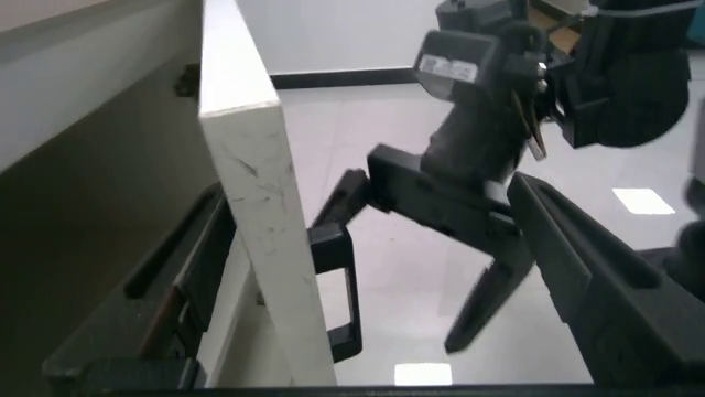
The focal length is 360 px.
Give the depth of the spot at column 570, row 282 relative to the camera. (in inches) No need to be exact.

Approx. 3 in.

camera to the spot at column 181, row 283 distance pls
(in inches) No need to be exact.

Approx. 3 in.

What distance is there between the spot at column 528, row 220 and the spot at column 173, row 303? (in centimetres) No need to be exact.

Approx. 10 cm.

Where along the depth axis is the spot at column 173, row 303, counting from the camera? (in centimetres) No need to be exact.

Approx. 8 cm.

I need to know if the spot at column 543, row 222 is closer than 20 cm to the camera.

Yes.

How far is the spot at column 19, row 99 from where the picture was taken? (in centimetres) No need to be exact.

Approx. 19 cm.

